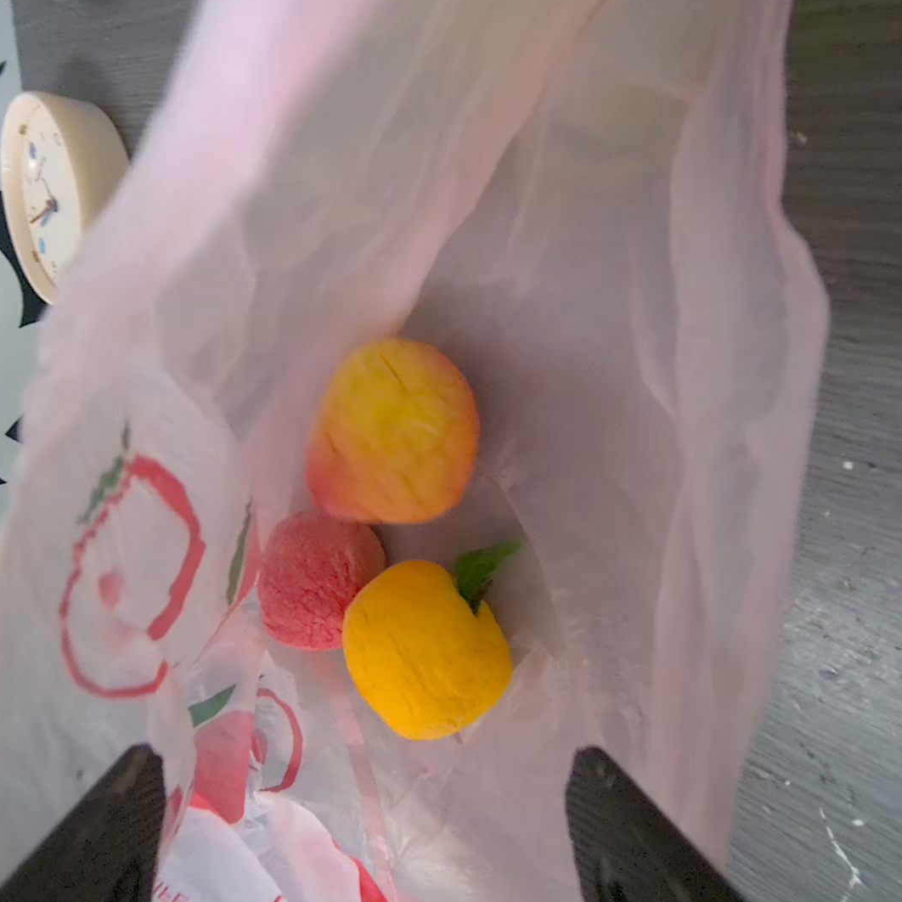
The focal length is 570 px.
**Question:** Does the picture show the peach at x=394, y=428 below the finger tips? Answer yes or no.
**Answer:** No.

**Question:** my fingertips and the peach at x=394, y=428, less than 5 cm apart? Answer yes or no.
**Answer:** No.

